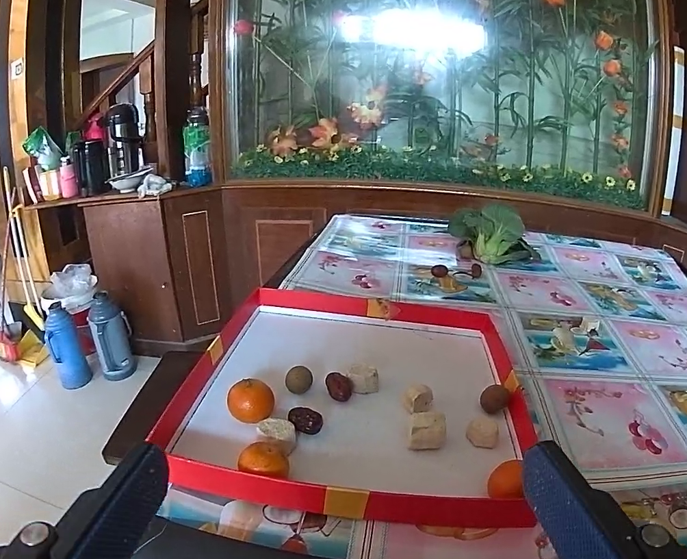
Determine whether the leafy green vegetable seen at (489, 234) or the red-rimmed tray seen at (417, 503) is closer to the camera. the red-rimmed tray
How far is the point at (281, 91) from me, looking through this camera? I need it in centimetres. 151.9 cm
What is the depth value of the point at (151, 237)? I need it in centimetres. 152.5 cm
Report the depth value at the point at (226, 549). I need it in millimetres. 199 mm
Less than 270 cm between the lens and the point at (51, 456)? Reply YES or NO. YES
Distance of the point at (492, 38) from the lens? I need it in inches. 53.0 in
